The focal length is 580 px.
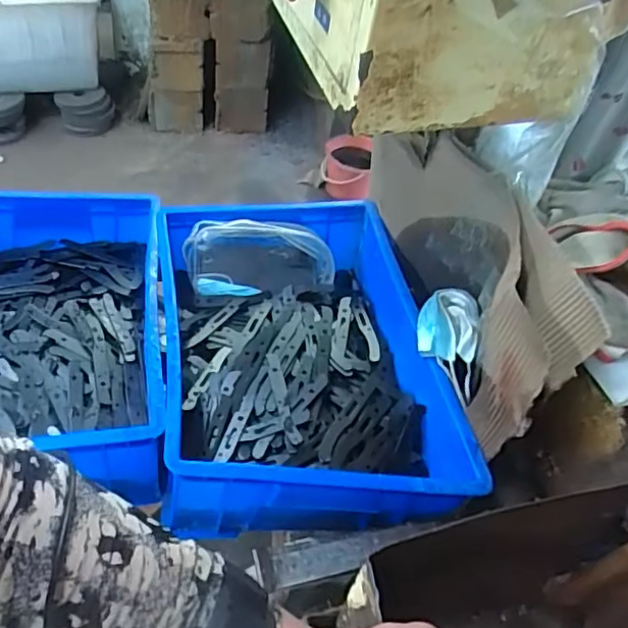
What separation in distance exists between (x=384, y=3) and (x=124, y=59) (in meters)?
2.409

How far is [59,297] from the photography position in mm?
732

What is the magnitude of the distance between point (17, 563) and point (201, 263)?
55.9cm

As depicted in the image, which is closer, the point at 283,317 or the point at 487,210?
the point at 487,210

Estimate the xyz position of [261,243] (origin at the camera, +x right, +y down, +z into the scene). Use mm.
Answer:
(-79, -102, 810)

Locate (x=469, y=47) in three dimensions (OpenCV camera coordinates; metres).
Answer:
(0.108, -0.194, 0.427)

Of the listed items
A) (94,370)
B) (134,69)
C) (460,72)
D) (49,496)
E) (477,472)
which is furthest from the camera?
(134,69)

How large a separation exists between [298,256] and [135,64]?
200.1cm

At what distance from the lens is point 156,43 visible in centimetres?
202.3

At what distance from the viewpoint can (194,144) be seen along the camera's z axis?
2.224 metres

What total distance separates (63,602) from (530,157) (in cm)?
49.4

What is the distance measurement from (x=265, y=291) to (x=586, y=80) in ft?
1.490

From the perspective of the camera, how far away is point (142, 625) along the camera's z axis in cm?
28.9

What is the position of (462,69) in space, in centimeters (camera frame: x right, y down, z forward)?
(10.6, -18.2, 43.9)

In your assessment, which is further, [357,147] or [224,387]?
[357,147]

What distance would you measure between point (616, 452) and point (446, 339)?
0.182m

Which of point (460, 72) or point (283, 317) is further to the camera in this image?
point (283, 317)

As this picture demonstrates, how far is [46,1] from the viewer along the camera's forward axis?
1837 millimetres

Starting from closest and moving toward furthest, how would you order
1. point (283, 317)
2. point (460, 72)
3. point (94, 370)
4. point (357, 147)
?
point (460, 72) → point (94, 370) → point (283, 317) → point (357, 147)

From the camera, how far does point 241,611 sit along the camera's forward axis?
1.024 feet

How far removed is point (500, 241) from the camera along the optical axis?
60.0cm

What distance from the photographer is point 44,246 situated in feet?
2.597

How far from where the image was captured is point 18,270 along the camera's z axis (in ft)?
2.463
